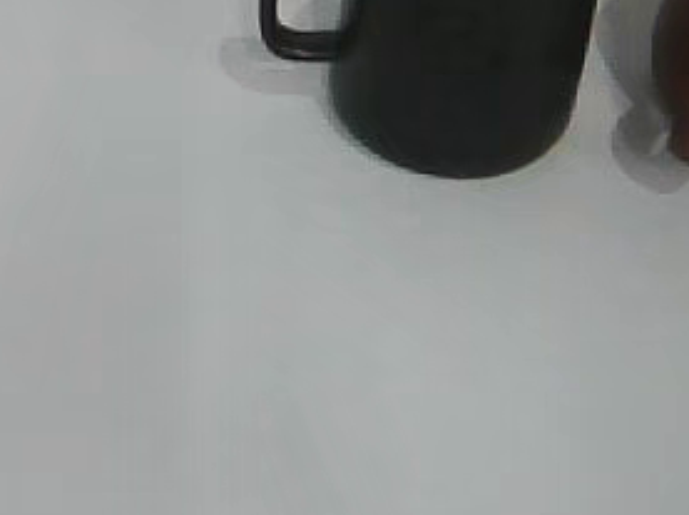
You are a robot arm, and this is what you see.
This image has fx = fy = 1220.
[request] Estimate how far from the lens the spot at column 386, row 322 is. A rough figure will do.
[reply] 39 cm.
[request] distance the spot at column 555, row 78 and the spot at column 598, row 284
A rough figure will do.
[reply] 7 cm.
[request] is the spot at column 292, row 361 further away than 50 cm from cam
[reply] No.
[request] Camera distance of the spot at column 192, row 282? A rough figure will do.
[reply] 39 cm.
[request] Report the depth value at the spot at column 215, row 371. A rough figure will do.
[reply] 37 cm.
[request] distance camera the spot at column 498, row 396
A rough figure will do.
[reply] 37 cm.
